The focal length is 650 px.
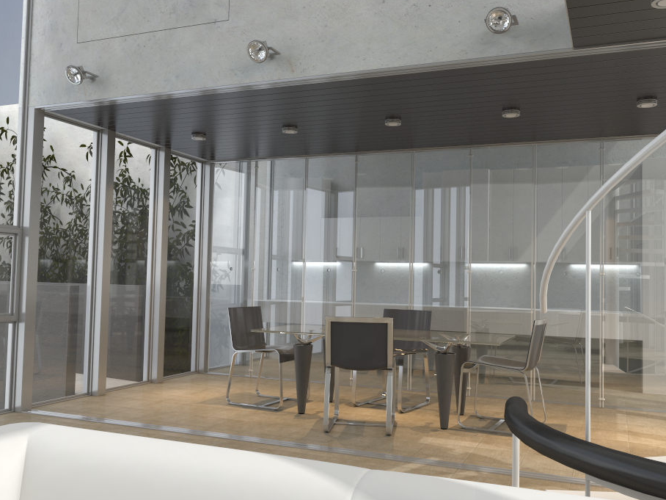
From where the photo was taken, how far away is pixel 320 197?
7.76 metres

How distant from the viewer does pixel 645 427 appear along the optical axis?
552cm

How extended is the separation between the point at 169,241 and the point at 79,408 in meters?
2.42

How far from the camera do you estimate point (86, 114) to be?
6.11 metres

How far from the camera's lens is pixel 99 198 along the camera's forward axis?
6.70 m

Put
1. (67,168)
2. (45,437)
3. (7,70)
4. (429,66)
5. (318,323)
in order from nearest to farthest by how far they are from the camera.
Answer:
(45,437) → (429,66) → (7,70) → (67,168) → (318,323)

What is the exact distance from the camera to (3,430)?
206cm

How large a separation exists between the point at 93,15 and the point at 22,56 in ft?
2.65

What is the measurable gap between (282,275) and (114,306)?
1.97 metres

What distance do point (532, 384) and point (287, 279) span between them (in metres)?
3.04

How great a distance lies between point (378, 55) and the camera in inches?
180

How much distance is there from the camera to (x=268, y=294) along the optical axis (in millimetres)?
7943

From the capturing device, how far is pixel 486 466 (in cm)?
424

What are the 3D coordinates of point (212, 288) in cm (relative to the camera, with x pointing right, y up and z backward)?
(-153, -49, -831)

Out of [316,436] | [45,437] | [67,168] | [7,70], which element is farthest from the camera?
[67,168]

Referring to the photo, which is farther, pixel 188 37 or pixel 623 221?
pixel 623 221

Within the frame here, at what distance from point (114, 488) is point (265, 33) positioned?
3894mm

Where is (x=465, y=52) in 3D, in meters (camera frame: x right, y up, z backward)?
(0.89, 1.32, -4.33)

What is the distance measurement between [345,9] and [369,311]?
3.67 metres

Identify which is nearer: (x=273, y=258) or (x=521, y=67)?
(x=521, y=67)

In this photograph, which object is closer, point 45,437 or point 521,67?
point 45,437

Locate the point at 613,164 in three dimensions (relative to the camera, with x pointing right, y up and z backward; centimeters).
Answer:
(282, 85, -646)

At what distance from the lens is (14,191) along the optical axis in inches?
229
